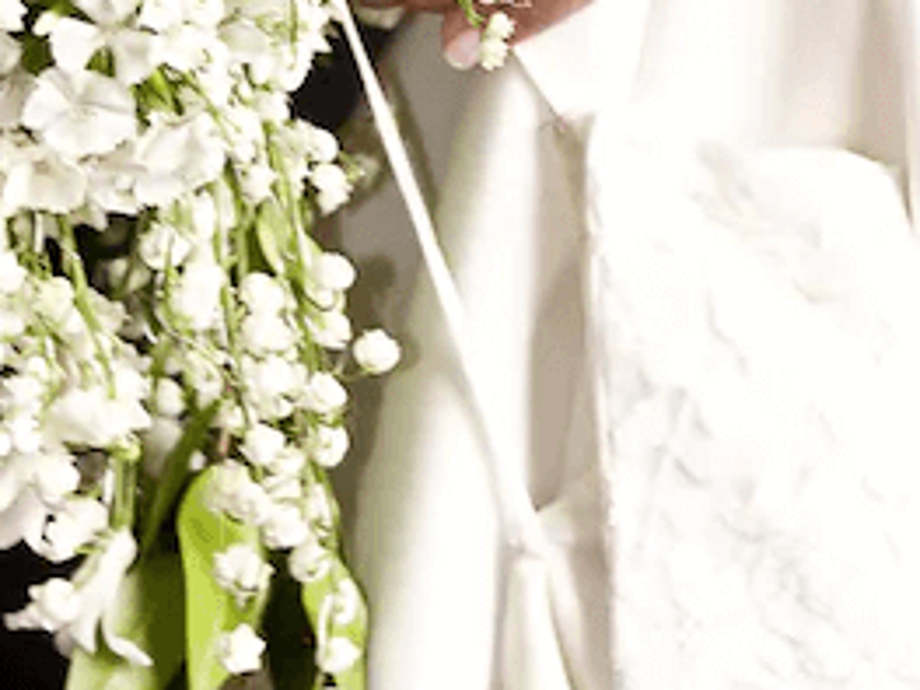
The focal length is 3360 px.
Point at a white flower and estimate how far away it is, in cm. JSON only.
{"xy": [82, 113], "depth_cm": 59.5}
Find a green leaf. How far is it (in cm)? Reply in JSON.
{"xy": [208, 590], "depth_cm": 69.8}
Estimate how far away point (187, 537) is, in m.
0.700
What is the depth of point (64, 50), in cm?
58.7
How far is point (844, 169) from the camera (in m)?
0.661
